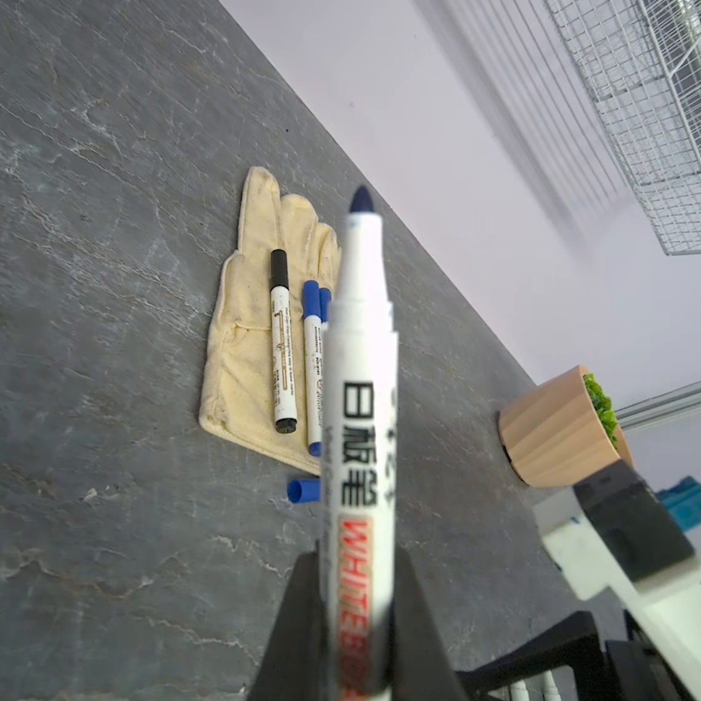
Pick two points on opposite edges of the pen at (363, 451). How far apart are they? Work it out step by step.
Real size ≈ 1.2 cm
Edge pixels: (323, 451), (395, 452)
Size in the image = √((395 − 323)² + (452 − 451)²) = 72 px
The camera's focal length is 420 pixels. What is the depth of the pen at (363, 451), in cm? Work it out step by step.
Distance = focal length × real size / size in the image = 420 × 1.2 / 72 = 7.0 cm
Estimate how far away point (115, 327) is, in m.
0.225
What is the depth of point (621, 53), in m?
0.479
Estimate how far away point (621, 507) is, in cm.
15.2
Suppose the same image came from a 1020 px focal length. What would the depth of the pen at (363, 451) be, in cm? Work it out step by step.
Distance = focal length × real size / size in the image = 1020 × 1.2 / 72 = 17.0 cm
